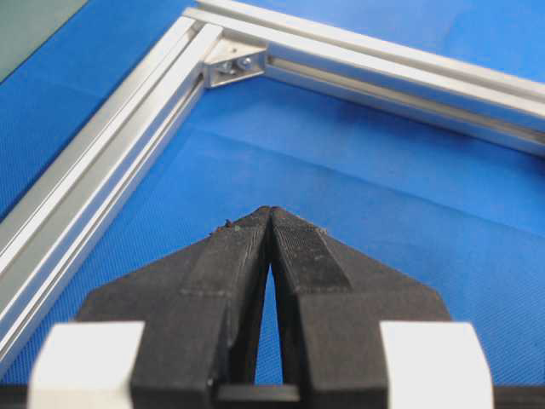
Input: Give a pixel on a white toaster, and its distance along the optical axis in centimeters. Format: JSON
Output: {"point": null, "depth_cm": null}
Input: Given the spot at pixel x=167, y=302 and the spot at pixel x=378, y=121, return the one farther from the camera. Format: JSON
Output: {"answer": "spot at pixel x=378, y=121"}
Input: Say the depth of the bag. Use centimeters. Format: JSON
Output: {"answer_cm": null}
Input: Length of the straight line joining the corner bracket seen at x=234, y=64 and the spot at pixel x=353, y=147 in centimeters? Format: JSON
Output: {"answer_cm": 8.3}
